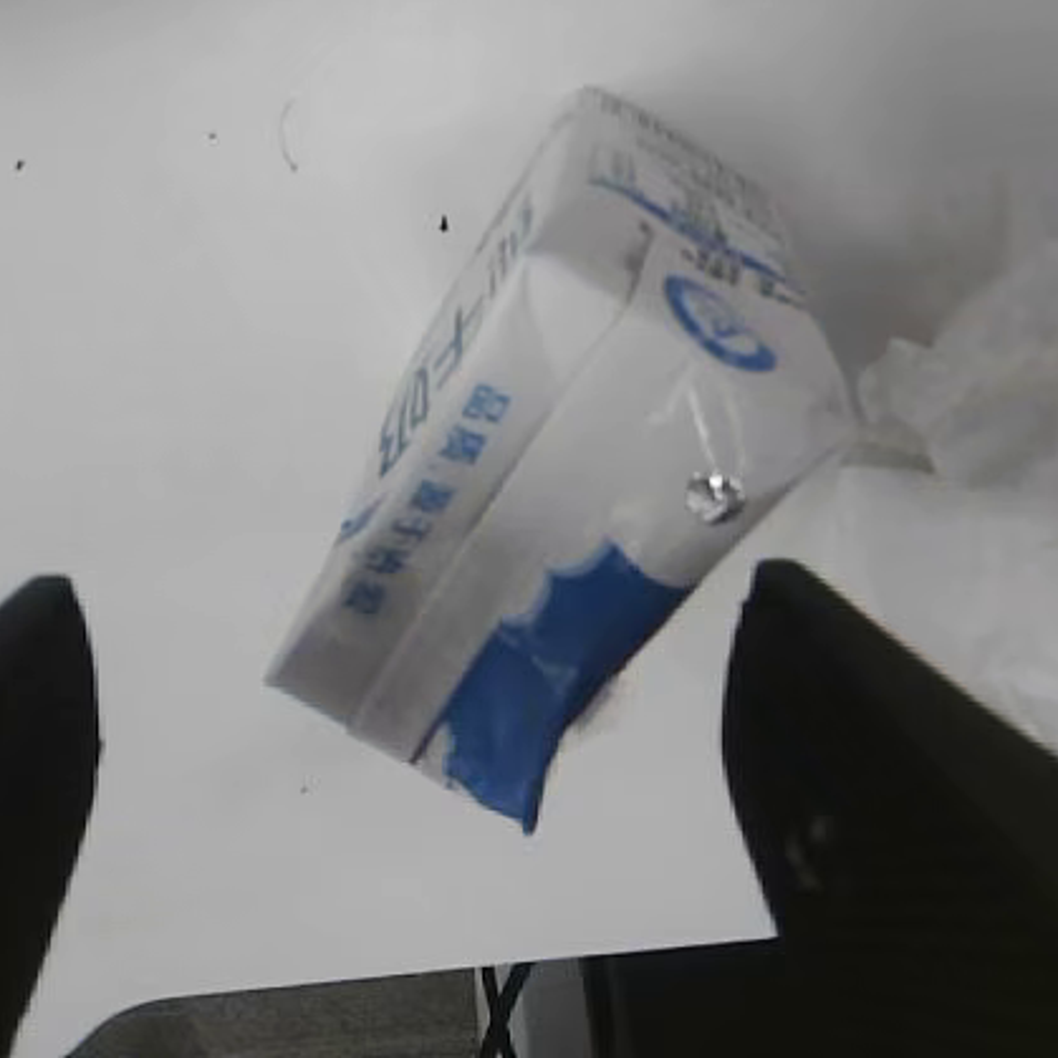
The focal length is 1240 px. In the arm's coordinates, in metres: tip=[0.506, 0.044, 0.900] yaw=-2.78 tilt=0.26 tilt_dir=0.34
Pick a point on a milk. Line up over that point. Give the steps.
Milk: at (576, 453)
Going straight down, the gripper lands at: (451, 576)
Offset right in the picture ≈ 0.013 m
Offset up in the picture ≈ 0.018 m
Picture right, in the arm's axes = (cos(yaw), sin(yaw)) = (cos(-2.78), sin(-2.78)) = (-0.935, -0.354)
Picture up, in the arm's axes = (-sin(yaw), cos(yaw)) = (0.354, -0.935)
Move = offset right × picture right + offset up × picture up = 0.013 × (-0.935, -0.354) + 0.018 × (0.354, -0.935) = (-0.006, -0.021) m
New position = tip + move = (0.506, 0.044) + (-0.006, -0.021) = (0.500, 0.023) m
Distance to move = √((-0.006)² + (-0.021)²) = 0.022 m
Lined up to begin with (within 0.02 m)? 0.022 ≥ 0.02, so no
